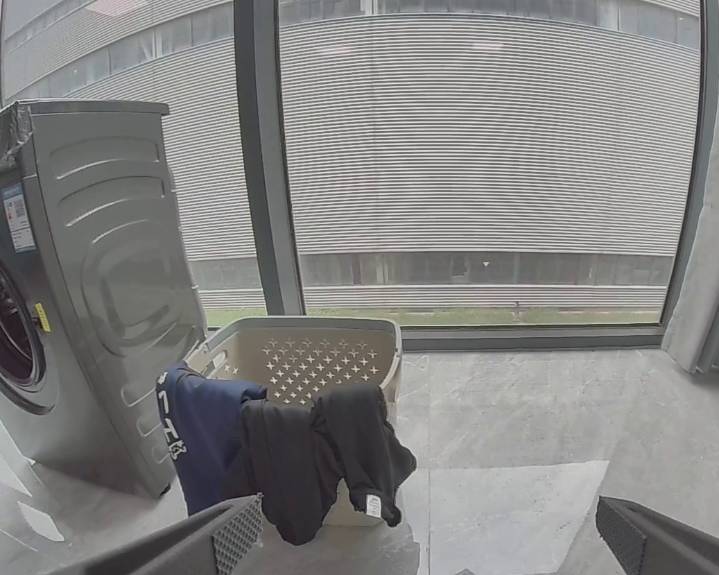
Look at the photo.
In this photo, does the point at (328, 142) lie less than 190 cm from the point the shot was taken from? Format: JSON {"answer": true}
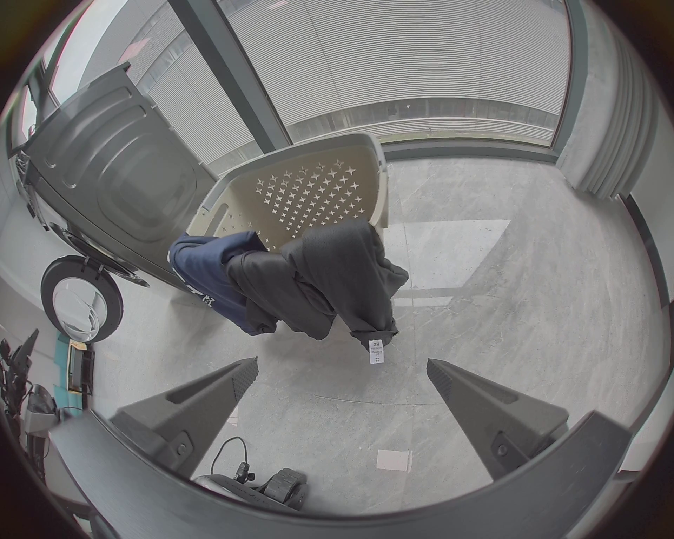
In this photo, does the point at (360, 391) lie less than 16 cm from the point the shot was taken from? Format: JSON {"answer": false}
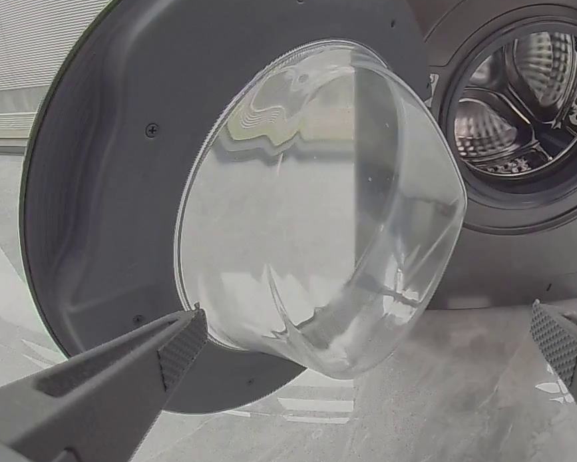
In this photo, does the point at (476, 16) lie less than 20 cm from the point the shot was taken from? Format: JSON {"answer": false}
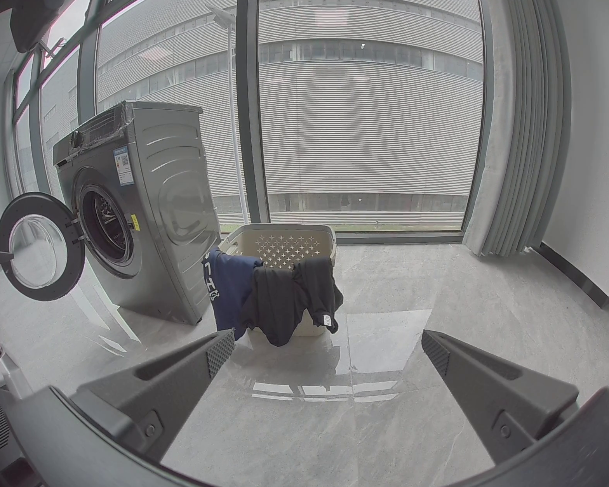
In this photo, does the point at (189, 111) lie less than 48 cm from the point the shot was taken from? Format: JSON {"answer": false}
